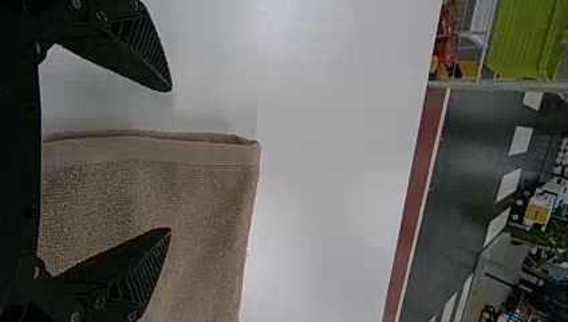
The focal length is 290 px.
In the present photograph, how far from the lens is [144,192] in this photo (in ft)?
0.69

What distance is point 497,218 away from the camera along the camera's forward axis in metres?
5.62

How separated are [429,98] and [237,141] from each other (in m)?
2.62

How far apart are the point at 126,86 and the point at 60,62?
0.04m

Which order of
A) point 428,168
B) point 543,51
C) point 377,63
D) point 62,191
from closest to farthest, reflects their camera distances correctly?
point 62,191, point 377,63, point 543,51, point 428,168

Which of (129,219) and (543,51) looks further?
(543,51)

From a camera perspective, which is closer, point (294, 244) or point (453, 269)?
point (294, 244)

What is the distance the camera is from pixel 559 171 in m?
8.73

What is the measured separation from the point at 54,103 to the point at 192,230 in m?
0.13

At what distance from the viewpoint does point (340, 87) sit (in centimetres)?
33.1

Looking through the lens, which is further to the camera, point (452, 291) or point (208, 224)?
point (452, 291)

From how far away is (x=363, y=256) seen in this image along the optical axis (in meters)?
0.47

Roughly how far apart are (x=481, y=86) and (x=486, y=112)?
3.12 m

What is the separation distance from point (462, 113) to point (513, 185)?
14.090 ft

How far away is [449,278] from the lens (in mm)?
4130

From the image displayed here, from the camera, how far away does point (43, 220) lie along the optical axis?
0.17m

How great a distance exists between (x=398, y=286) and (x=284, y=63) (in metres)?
3.23

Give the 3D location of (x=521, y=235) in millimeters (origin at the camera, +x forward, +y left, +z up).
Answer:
(6634, -5491, -1749)

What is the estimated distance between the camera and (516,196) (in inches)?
258.10

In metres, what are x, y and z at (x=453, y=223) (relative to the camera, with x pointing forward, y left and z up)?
(3.679, -2.162, -0.812)

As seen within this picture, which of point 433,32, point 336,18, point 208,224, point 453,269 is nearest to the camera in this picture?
point 208,224

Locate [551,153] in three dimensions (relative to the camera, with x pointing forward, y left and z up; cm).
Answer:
(835.2, -776.5, 17.8)

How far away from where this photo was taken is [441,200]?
3195mm
